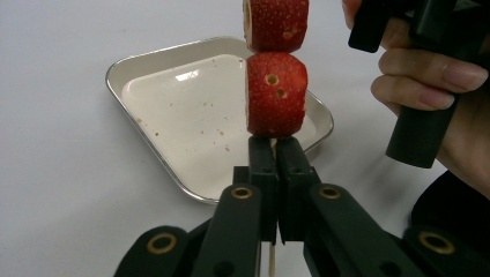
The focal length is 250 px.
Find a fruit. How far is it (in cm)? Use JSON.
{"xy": [276, 83], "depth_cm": 8.7}
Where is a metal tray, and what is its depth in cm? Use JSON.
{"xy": [176, 85], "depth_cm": 22.3}
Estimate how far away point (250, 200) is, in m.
0.068
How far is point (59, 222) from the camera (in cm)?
13.8
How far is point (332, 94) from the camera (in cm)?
27.9
